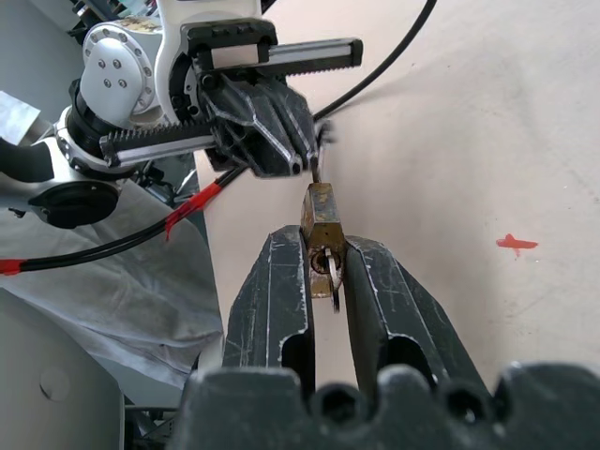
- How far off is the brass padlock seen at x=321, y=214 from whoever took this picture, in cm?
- 9.7cm.
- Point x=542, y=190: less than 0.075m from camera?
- No.
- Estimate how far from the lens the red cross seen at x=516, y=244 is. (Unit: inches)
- 6.6in.
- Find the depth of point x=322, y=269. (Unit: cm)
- 9.7cm.
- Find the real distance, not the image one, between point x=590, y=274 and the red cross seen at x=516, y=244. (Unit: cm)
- 3.0cm.
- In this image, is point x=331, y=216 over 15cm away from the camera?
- No.
